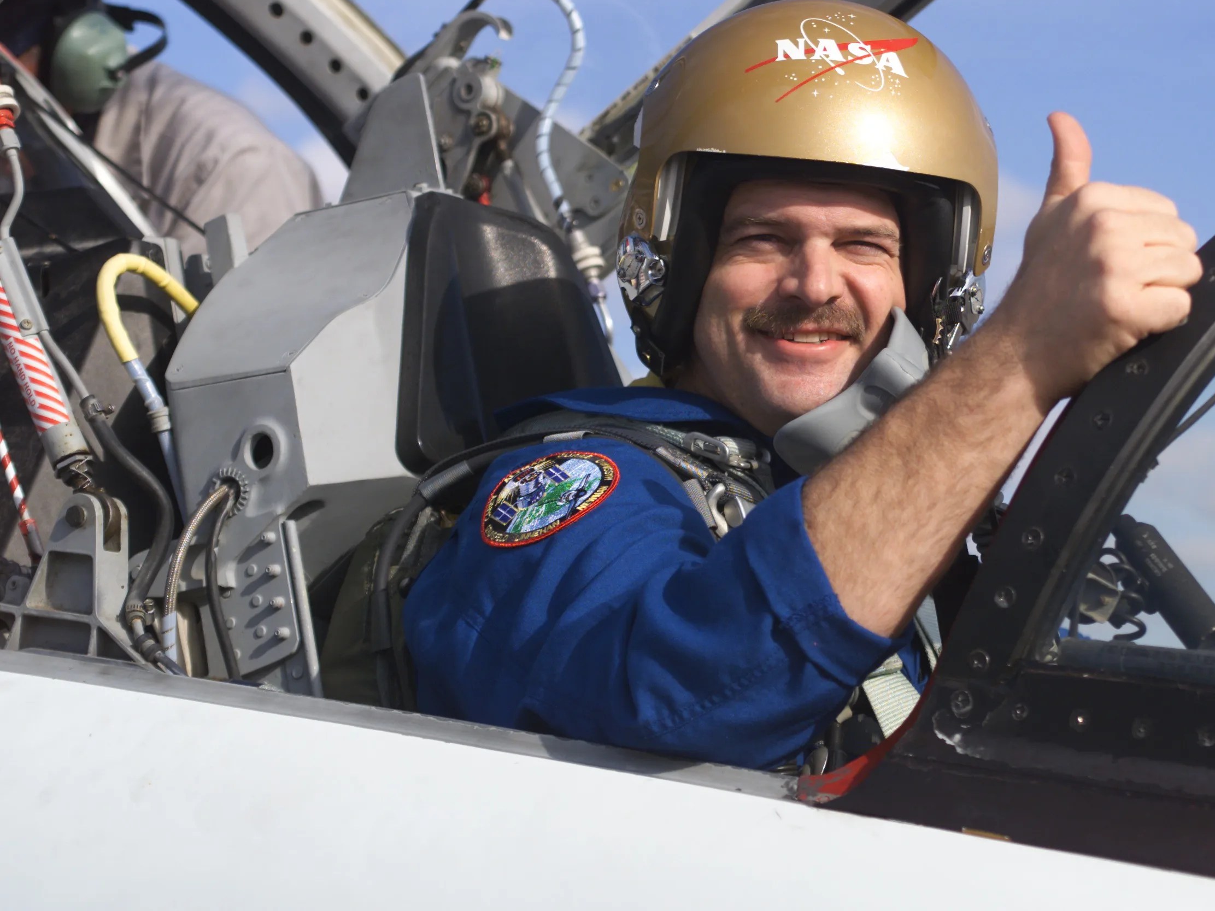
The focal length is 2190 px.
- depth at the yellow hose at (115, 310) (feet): 5.7
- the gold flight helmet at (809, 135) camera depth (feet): 5.3
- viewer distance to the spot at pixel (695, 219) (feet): 5.4
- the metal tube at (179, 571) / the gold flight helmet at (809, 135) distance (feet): 1.8
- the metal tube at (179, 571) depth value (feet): 5.2
